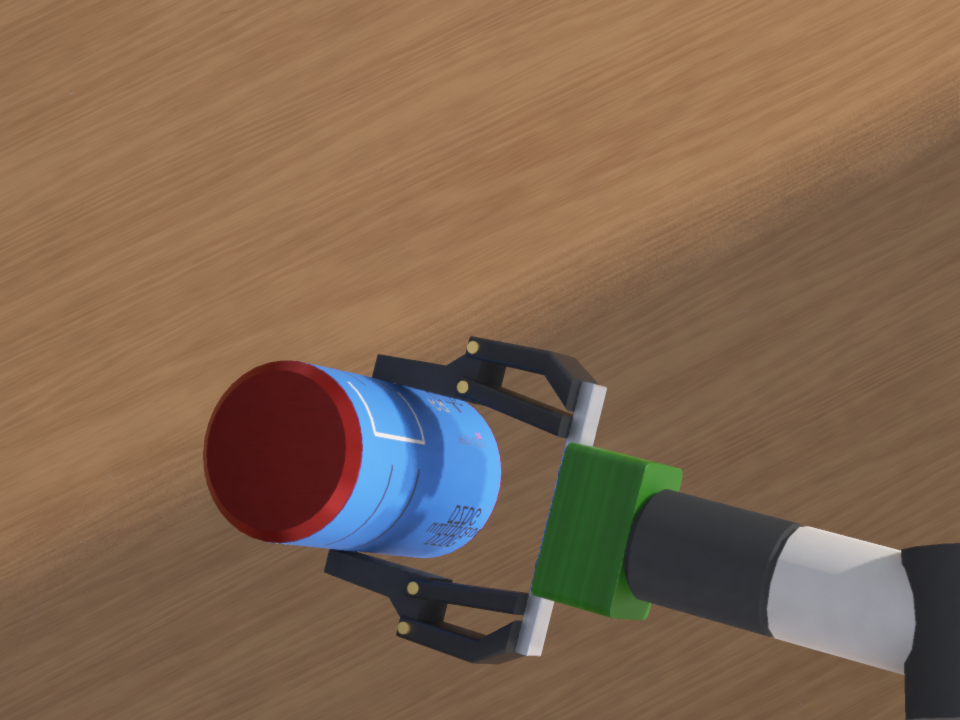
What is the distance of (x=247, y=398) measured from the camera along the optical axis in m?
1.013

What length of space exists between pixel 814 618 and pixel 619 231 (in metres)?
1.171

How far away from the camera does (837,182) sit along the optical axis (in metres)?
2.117

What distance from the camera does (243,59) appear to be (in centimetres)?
212.8

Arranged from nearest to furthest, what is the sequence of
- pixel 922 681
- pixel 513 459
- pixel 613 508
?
1. pixel 922 681
2. pixel 613 508
3. pixel 513 459

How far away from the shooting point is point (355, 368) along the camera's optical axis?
2.091 meters

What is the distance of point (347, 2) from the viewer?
213.5 centimetres

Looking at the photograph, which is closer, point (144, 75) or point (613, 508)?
point (613, 508)

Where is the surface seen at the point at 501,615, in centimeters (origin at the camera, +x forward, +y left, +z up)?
(206.3, -1.6, -18.8)

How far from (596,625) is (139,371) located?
1.274 feet

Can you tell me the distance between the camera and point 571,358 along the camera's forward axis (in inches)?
40.59

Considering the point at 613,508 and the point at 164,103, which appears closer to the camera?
the point at 613,508

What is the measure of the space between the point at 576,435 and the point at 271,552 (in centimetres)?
107.7

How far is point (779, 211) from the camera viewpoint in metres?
2.113

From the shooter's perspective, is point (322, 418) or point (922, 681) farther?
point (322, 418)

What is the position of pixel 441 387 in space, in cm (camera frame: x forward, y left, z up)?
(103.5, 1.4, -1.0)

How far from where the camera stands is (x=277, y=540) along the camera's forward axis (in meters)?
1.005

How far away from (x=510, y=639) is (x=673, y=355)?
109.7cm

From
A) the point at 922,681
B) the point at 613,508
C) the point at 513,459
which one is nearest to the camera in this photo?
the point at 922,681

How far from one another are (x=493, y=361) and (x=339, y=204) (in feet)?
3.601

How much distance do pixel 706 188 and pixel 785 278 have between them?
0.090m

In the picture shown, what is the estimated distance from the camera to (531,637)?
1013 millimetres

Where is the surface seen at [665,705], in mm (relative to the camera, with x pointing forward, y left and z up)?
(2054, -136, -253)
